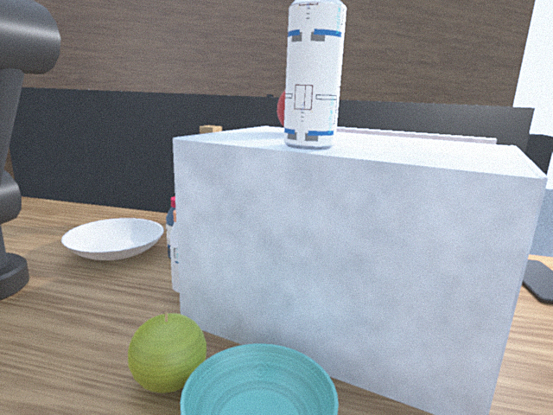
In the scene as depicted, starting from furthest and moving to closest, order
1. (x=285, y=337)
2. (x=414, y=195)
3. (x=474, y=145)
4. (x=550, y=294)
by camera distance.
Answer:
1. (x=550, y=294)
2. (x=474, y=145)
3. (x=285, y=337)
4. (x=414, y=195)

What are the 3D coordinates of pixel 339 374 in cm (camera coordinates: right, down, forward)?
(6.5, 17.4, 39.1)

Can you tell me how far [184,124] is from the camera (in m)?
1.21

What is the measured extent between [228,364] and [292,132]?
0.784 ft

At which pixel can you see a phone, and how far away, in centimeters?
[539,281], 60.9 centimeters

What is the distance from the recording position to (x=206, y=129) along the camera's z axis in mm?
745

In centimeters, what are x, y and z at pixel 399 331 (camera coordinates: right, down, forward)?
(11.5, 11.5, 34.9)

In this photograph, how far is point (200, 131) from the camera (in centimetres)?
75.2

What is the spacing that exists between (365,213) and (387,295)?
0.261 ft

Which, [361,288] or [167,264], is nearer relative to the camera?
[361,288]

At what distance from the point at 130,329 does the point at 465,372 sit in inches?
14.55

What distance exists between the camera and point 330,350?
38.9 cm

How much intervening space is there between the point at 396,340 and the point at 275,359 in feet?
0.40

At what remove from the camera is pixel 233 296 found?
0.43 meters

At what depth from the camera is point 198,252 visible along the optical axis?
43.7cm

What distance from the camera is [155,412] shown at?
1.130 feet

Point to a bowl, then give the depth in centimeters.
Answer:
(112, 239), 72.1 centimeters

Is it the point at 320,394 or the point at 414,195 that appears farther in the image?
the point at 320,394

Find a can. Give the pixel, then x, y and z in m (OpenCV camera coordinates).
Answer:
[313,73], at (0.034, -0.123, 0.345)

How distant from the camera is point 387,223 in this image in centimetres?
32.9
